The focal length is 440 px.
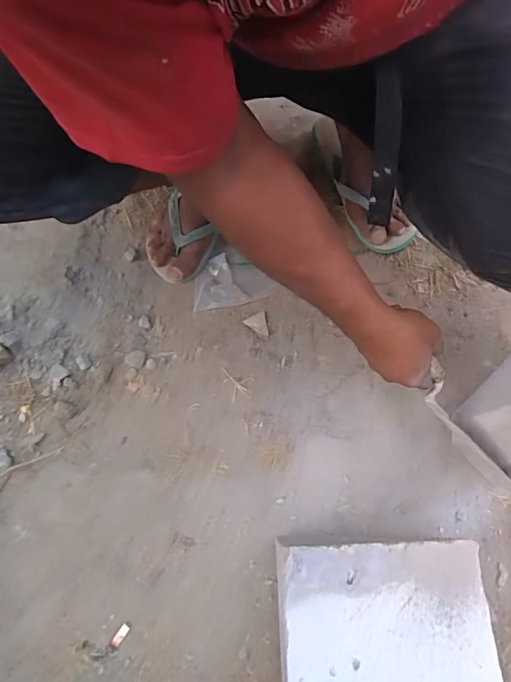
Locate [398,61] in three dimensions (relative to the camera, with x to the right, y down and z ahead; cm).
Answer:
(12.6, -24.7, 38.0)

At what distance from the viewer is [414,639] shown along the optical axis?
16.80 inches

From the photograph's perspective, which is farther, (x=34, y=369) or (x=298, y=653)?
(x=34, y=369)

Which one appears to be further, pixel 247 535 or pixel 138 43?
pixel 247 535

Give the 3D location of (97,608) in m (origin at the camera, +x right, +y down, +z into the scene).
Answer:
(-0.182, 0.307, 0.525)

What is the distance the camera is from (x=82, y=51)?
0.705 feet

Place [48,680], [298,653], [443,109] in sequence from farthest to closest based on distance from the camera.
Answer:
[48,680] → [298,653] → [443,109]

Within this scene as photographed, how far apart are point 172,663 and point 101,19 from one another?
1.927ft

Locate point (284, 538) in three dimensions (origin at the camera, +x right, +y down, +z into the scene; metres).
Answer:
(0.035, 0.234, 0.540)

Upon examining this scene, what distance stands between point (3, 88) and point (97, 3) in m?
0.21

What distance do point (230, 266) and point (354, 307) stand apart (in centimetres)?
32.5

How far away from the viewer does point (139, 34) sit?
212 mm

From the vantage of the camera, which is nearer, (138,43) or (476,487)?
(138,43)

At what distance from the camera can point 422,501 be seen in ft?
1.80

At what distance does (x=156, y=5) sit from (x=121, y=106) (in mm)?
67

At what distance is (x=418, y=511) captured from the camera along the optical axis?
547mm

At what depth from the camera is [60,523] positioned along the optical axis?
55.5 cm

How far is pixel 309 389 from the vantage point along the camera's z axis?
629 mm

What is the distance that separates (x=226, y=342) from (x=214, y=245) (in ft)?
0.56

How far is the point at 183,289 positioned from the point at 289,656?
0.49 meters

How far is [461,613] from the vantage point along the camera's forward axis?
17.05 inches

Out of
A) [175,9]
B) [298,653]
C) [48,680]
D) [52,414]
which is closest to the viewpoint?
[175,9]

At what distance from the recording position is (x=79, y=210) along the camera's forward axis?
438 mm
